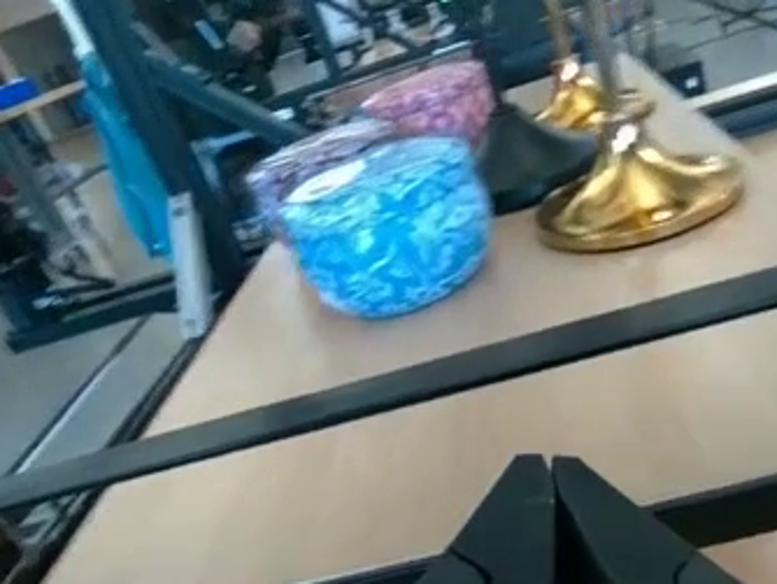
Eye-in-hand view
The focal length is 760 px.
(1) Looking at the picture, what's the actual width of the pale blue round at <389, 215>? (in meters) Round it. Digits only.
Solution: 0.06
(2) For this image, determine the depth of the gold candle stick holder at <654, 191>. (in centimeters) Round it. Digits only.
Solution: 23
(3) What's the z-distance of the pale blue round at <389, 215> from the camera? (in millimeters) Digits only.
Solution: 211
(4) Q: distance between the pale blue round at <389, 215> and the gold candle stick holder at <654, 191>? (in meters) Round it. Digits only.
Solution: 0.08
